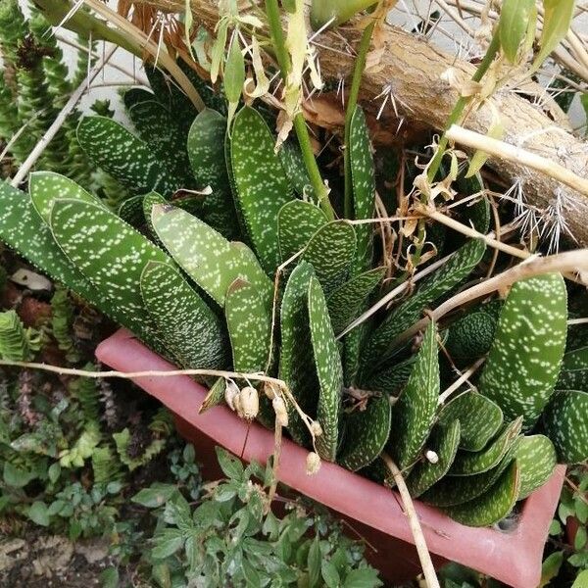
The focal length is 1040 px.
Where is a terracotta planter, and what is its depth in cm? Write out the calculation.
Pixel: (347, 487)
Edges: (96, 354), (539, 573)
Apparent size = sqrt((539 - 96)^2 + (573 - 354)^2) = 494 px
Real size: about 38.0 cm
Depth = focal length * real size / apparent size = 1040 * 38.0 / 494 = 80.0 cm
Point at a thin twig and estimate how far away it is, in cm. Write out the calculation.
Pixel: (59, 122)
Edges: (13, 186), (115, 45)
Apparent size = sqrt((115 - 13)^2 + (186 - 45)^2) = 174 px
Real size: about 15.3 cm
Depth = focal length * real size / apparent size = 1040 * 15.3 / 174 = 91.4 cm
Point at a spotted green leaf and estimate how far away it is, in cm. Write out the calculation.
Pixel: (324, 370)
Edges: (313, 276), (332, 461)
Apparent size = sqrt((332 - 313)^2 + (461 - 276)^2) = 186 px
Real size: about 13.4 cm
Depth = focal length * real size / apparent size = 1040 * 13.4 / 186 = 74.9 cm
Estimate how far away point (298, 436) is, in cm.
81.9
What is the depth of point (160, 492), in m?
0.85
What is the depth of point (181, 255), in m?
0.75
